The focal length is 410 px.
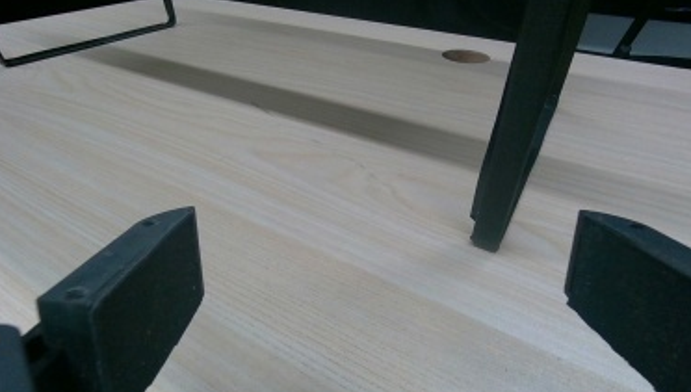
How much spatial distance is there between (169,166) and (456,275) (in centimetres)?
13.1

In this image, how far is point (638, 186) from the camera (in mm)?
173

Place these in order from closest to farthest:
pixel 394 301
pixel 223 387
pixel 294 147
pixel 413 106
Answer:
pixel 223 387 → pixel 394 301 → pixel 294 147 → pixel 413 106

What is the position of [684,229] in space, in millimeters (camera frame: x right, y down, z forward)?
(125, 12, 148)

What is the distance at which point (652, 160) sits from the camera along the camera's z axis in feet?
0.631

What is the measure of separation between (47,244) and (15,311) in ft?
0.104

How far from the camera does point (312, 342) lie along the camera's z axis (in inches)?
4.15

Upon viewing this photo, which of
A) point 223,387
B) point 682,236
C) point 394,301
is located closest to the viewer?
point 223,387

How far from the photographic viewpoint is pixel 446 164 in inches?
7.30

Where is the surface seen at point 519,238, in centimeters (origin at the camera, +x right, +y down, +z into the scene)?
(6.1, 1.5, 14.2)

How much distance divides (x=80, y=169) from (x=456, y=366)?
0.171 meters

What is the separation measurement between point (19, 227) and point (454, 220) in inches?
6.18

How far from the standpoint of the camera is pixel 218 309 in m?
0.114

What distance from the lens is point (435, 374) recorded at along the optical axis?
98 mm

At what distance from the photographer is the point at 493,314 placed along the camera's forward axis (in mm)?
114

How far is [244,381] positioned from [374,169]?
0.108 meters

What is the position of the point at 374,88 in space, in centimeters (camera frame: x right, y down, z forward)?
(1.9, -7.2, 27.0)

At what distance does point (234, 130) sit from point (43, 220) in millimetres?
94

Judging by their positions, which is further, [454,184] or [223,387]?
[454,184]

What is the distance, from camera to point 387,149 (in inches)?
7.77

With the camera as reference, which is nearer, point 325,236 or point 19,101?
point 325,236

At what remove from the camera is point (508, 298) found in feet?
0.390

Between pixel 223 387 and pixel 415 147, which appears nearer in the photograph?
pixel 223 387
